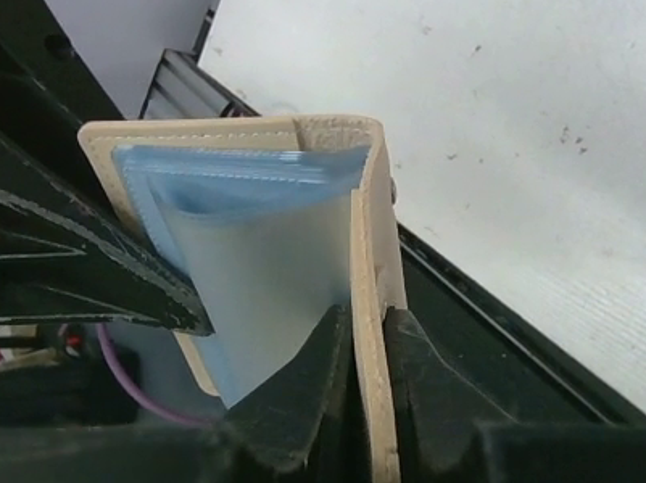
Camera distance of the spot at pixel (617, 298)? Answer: About 14.5 in.
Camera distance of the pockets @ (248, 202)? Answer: About 5.8 in.
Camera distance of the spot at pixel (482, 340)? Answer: About 17.1 in.
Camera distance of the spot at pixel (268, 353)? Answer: About 6.6 in.
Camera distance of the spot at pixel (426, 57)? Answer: About 19.0 in.
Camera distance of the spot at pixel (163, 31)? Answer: About 29.4 in.
